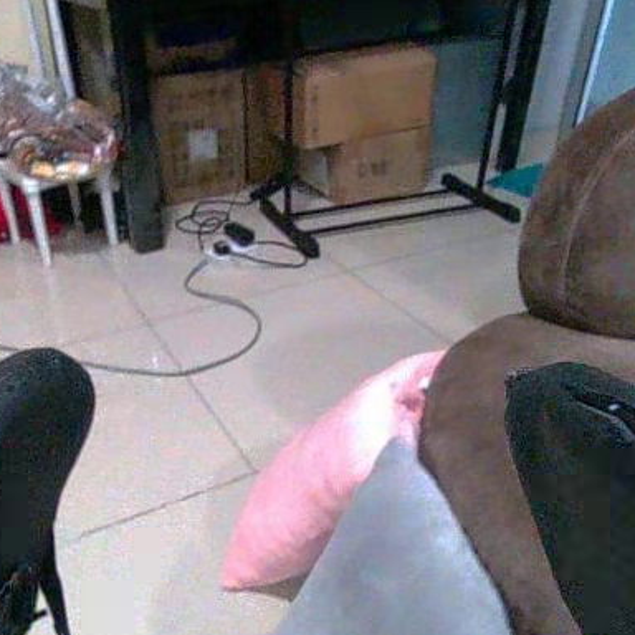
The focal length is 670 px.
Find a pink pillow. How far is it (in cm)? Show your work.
Position in the image: (300, 495)
Edges: (228, 588), (427, 353)
Size in pixels = √((427 - 228)² + (588 - 353)²) = 308 px
Physical size ≈ 44.0 cm
Distance from the camera = focal length × physical size / size in pixels = 670 × 44.0 / 308 = 95.7 cm
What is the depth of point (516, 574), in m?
0.551
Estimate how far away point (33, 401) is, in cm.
8.4
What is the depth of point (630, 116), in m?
0.752
